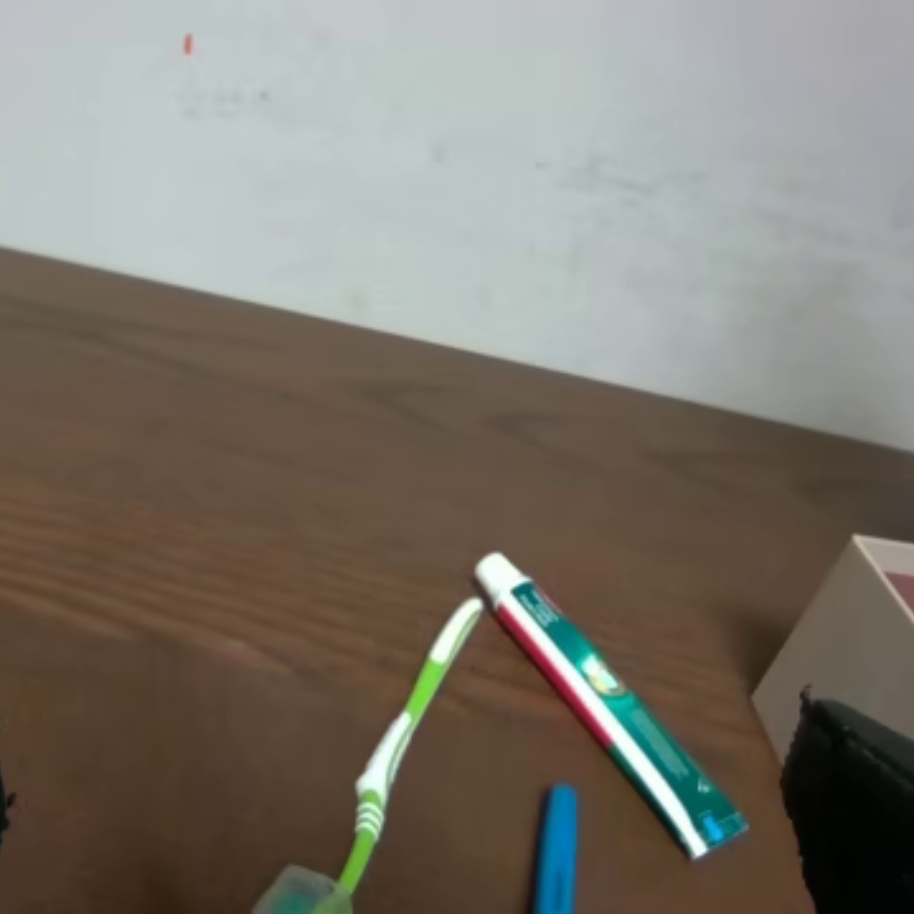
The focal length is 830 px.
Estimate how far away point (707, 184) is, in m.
0.546
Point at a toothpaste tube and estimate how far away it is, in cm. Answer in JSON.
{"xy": [696, 813], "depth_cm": 29.0}
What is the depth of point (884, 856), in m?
0.078
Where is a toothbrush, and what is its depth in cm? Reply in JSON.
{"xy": [377, 783], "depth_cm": 27.7}
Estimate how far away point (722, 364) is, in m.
0.606
